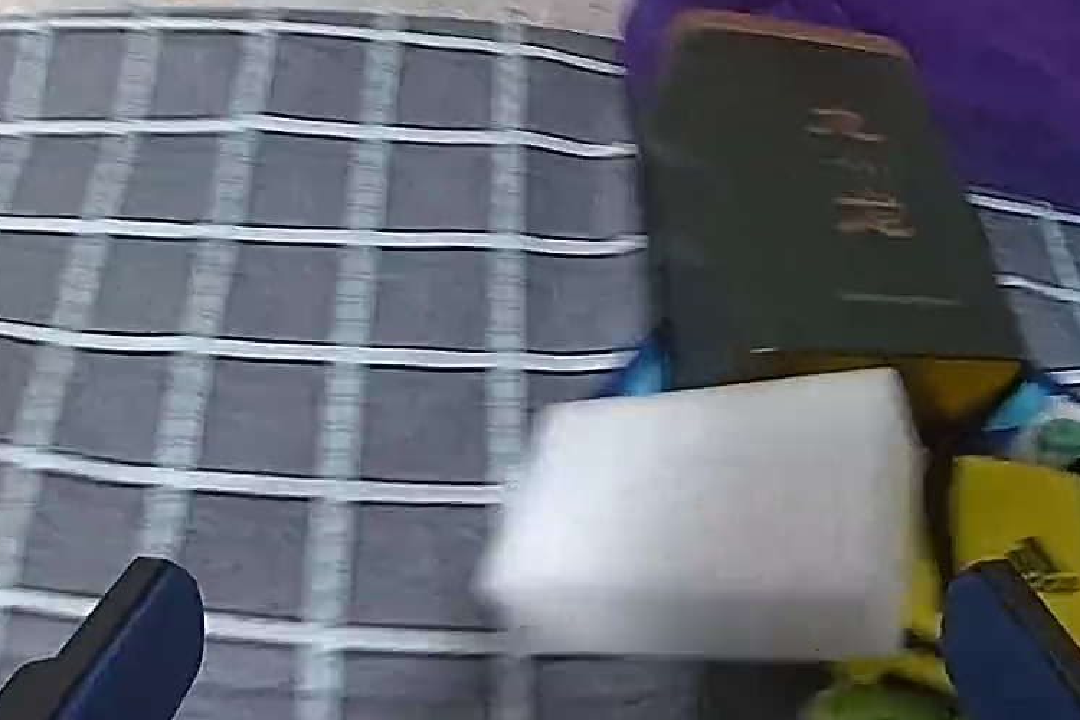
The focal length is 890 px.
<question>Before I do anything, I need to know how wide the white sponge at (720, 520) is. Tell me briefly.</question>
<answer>Something like 0.054 metres.</answer>
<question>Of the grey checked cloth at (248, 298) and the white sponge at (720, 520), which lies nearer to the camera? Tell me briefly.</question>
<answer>The white sponge, it seems.</answer>
